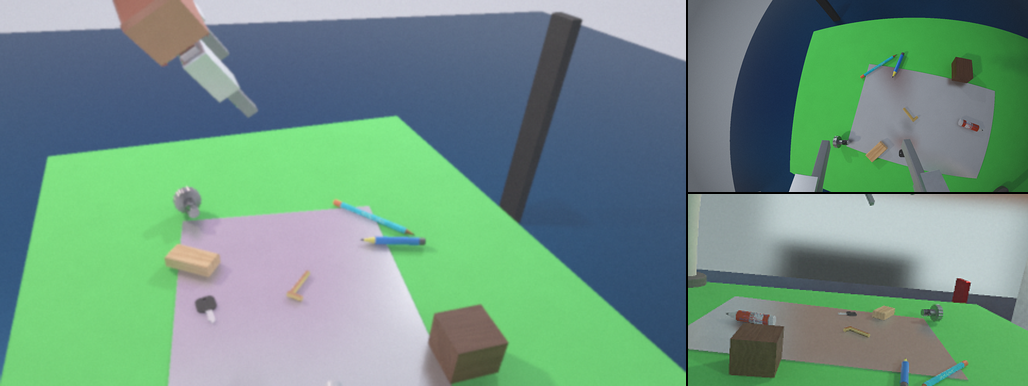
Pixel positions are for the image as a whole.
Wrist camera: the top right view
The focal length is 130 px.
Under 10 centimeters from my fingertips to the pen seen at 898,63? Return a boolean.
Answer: False
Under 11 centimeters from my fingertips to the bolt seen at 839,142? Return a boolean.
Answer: False
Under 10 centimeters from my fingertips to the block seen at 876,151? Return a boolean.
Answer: False
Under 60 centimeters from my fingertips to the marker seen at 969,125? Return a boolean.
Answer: True
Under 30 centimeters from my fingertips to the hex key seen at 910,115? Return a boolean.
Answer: True
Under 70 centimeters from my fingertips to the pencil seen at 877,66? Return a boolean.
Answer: True
